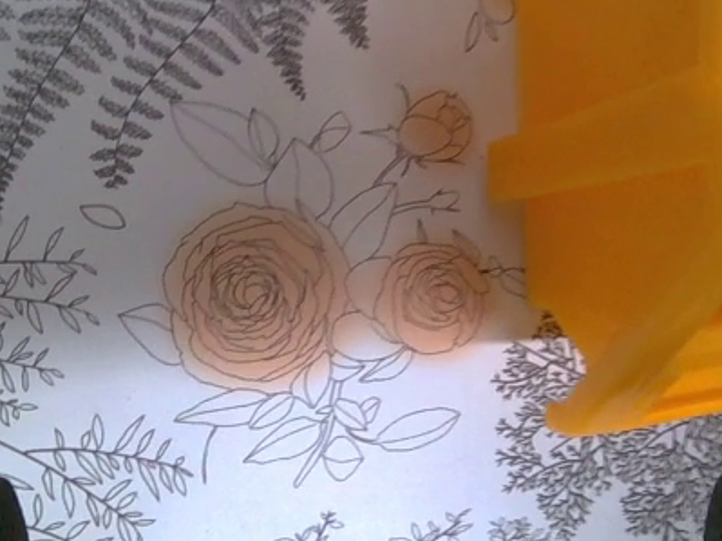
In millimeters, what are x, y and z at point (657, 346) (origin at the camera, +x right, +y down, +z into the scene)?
(49, 13, 118)

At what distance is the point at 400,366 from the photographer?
0.164 meters

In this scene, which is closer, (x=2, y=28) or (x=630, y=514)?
(x=2, y=28)

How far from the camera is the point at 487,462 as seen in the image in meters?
0.170

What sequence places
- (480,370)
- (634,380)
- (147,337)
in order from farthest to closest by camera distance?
(480,370) → (147,337) → (634,380)

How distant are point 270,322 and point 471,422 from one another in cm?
5.4

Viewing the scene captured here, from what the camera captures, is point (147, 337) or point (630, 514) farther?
point (630, 514)

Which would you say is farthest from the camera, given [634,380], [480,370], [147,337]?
[480,370]

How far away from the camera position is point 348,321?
0.160m

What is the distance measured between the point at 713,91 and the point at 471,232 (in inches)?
3.03

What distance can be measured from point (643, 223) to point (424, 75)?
0.068 metres

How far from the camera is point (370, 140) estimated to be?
162 mm

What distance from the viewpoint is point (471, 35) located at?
17.0cm

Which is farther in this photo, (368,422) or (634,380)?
(368,422)

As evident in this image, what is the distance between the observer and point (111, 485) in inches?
5.73

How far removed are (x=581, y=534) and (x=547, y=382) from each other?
0.129 feet

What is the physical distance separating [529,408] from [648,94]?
0.290ft

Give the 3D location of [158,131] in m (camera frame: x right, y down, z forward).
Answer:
(-0.043, -0.030, 0.149)

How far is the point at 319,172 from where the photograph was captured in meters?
0.159

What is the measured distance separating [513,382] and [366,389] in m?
0.037

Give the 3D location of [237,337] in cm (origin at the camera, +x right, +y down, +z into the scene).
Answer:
(-2.7, 1.4, 15.3)

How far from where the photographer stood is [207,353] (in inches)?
5.96

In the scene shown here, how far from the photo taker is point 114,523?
5.73 inches
